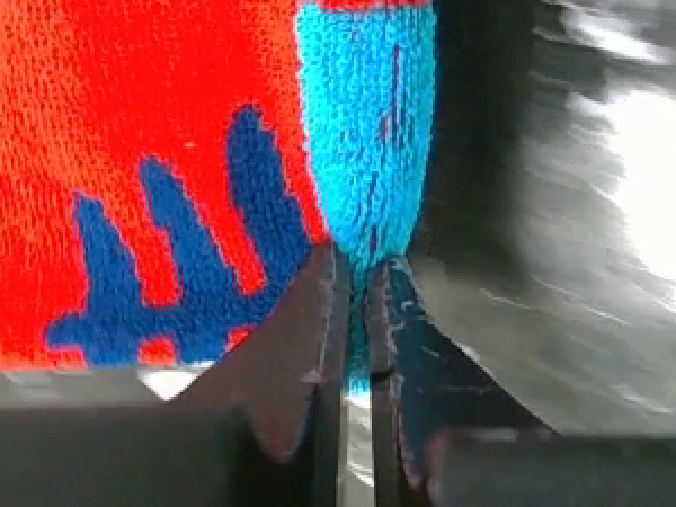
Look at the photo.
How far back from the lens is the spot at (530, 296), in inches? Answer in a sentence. From where the picture was taken, the spot at (530, 296) is about 6.1 inches away.
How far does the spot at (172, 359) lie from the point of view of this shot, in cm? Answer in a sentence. In this image, the depth of the spot at (172, 359) is roughly 16.1 centimetres.
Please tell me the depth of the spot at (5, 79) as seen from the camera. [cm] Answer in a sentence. The spot at (5, 79) has a depth from the camera of 14.7 centimetres.
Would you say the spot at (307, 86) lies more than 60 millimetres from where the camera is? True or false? true
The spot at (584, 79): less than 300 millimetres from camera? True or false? true
